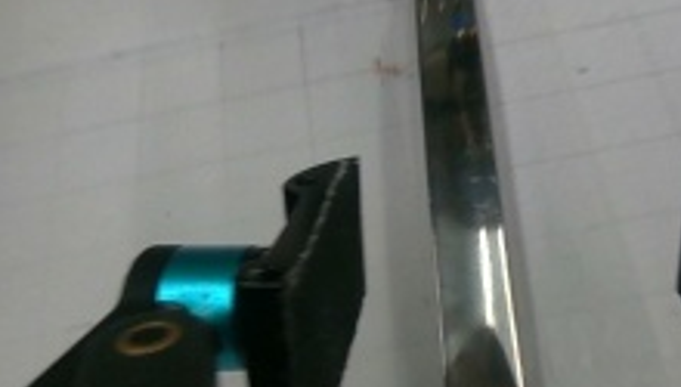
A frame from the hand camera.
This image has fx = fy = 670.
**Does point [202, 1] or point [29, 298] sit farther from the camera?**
point [202, 1]

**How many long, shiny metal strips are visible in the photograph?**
There is one long, shiny metal strip visible.

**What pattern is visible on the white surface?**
A faint grid of lines

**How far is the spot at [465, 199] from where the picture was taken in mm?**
161 mm

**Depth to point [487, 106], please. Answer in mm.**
174 mm

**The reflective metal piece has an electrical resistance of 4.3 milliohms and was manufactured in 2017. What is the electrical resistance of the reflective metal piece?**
The electrical resistance of the reflective metal piece is 4.3 milliohms.

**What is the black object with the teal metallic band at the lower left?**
Part of a gripper

